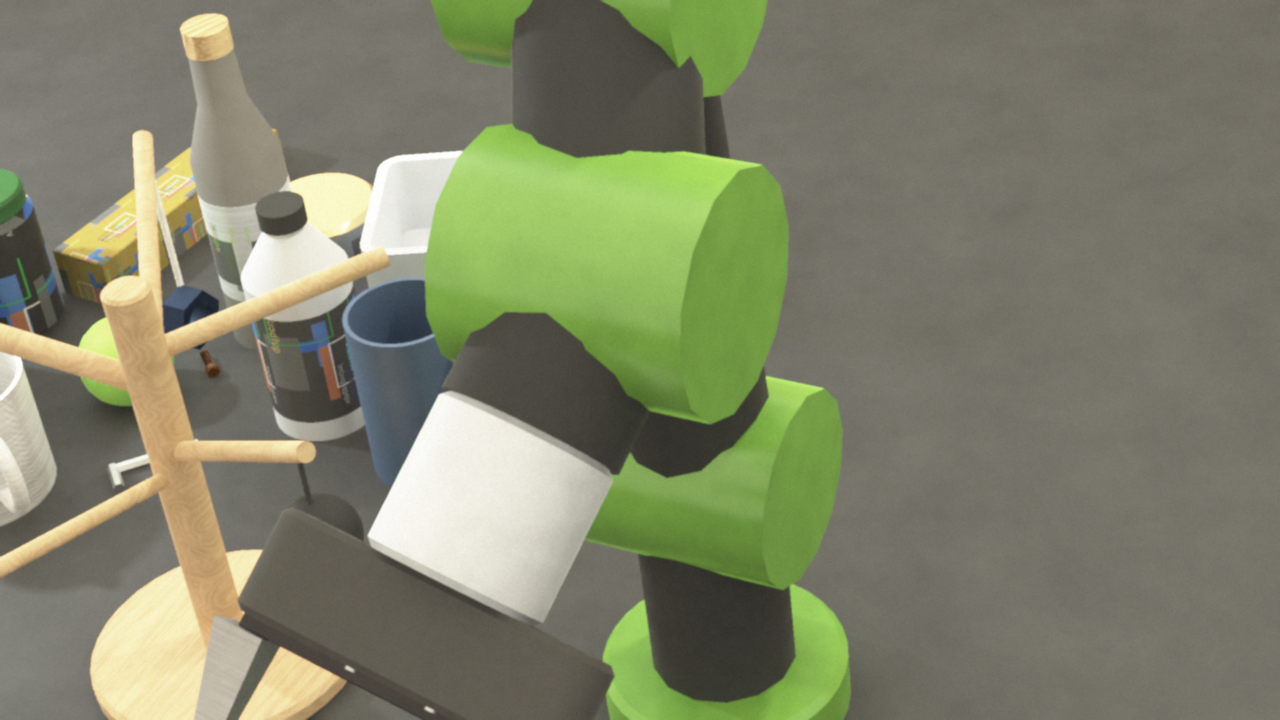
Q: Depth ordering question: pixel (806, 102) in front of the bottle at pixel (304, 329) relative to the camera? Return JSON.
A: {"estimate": false}
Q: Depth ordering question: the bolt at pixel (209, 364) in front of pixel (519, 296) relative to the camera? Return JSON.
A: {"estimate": false}
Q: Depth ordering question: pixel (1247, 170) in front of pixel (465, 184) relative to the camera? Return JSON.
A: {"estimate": false}
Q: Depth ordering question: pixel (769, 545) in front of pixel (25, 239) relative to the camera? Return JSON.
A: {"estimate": true}
